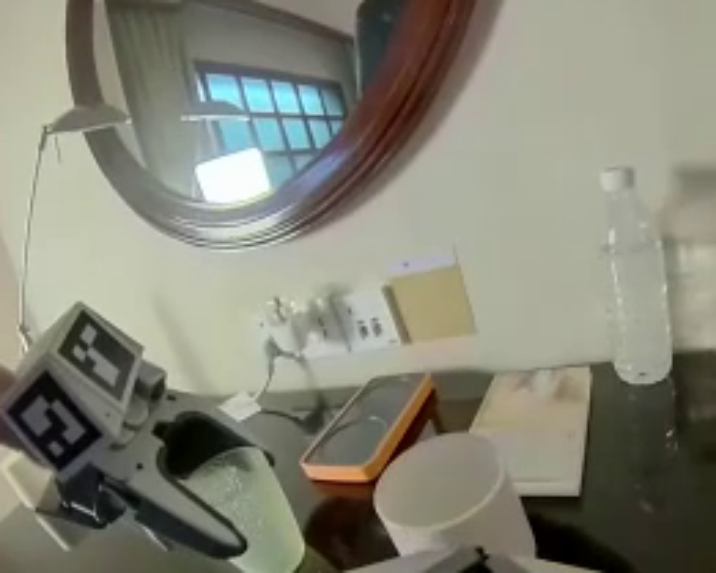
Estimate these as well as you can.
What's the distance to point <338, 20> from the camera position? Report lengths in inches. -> 18.6 in
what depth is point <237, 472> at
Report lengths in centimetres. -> 32.4 cm
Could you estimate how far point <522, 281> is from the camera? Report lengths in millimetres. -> 458 mm
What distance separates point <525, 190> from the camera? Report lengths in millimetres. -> 427 mm
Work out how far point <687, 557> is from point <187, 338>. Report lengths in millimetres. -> 865 mm
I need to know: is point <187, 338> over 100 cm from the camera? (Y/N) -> N
